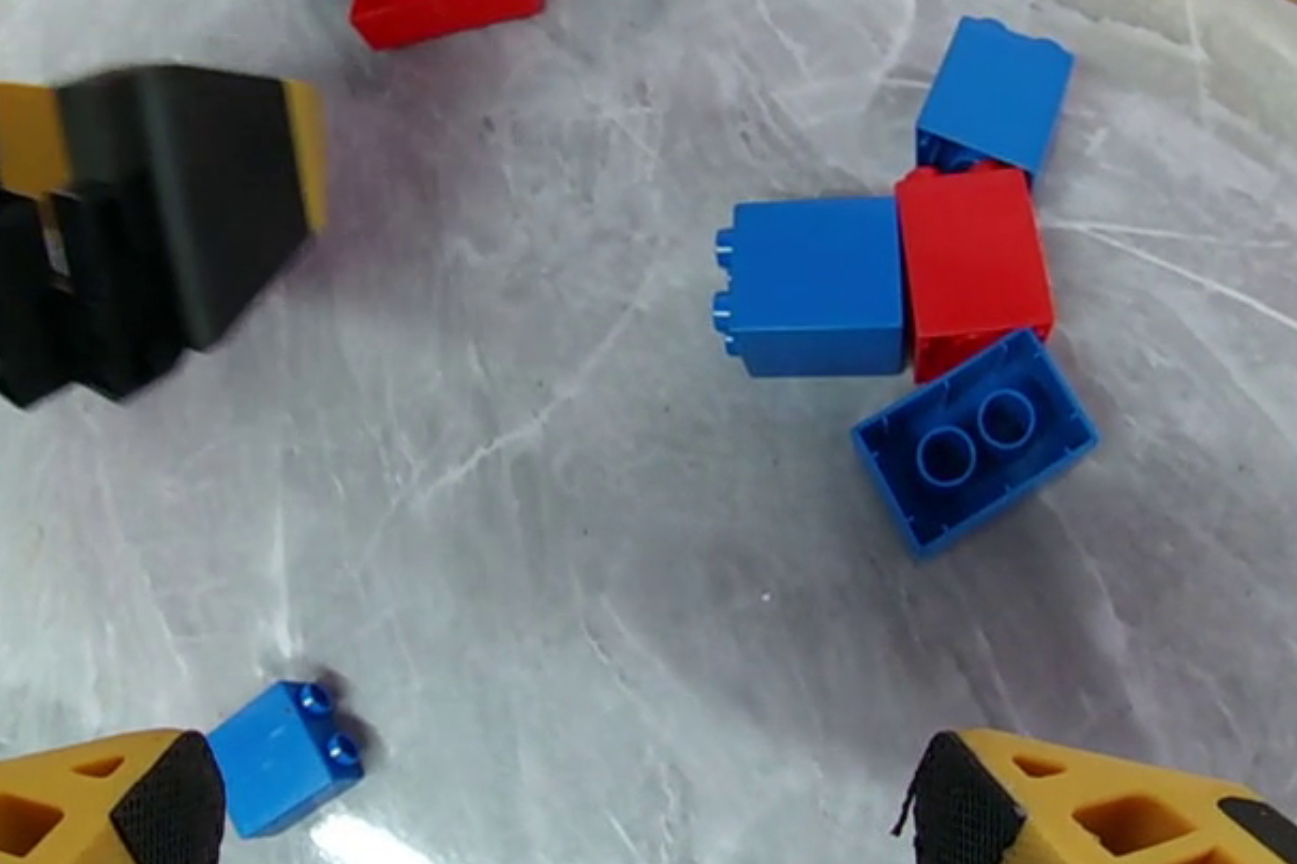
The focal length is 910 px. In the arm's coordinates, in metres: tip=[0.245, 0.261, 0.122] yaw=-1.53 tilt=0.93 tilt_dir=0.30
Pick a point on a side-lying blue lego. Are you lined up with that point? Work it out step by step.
Side-lying blue lego: pixel (997, 95)
Spot straight below the gripper: (739, 746)
Error right in the picture ≈ 0.081 m
Error up in the picture ≈ 0.139 m
Picture right, in the arm's axes = (cos(yaw), sin(yaw)) = (cos(-1.53), sin(-1.53)) = (0.041, -0.999)
Picture up, in the arm's axes = (-sin(yaw), cos(yaw)) = (0.999, 0.041)
Move = error right × picture right + error up × picture up = 0.081 × (0.041, -0.999) + 0.139 × (0.999, 0.041) = (0.142, -0.075) m
Target = tip + move = (0.245, 0.261) + (0.142, -0.075) = (0.387, 0.186) m
Distance to move = √(0.142² + (-0.075)²) = 0.161 m
Lined up (within 0.02 m)? 0.161 ≥ 0.02, so no
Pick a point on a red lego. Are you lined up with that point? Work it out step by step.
Red lego: pixel (967, 226)
Spot straight below the gripper: (739, 746)
Error right in the picture ≈ 0.064 m
Error up in the picture ≈ 0.105 m
Picture right, in the arm's axes = (cos(yaw), sin(yaw)) = (cos(-1.53), sin(-1.53)) = (0.041, -0.999)
Picture up, in the arm's axes = (-sin(yaw), cos(yaw)) = (0.999, 0.041)
Move = error right × picture right + error up × picture up = 0.064 × (0.041, -0.999) + 0.105 × (0.999, 0.041) = (0.108, -0.060) m
Target = tip + move = (0.245, 0.261) + (0.108, -0.060) = (0.353, 0.201) m
Distance to move = √(0.108² + (-0.060)²) = 0.124 m
Lined up (within 0.02 m)? 0.124 ≥ 0.02, so no
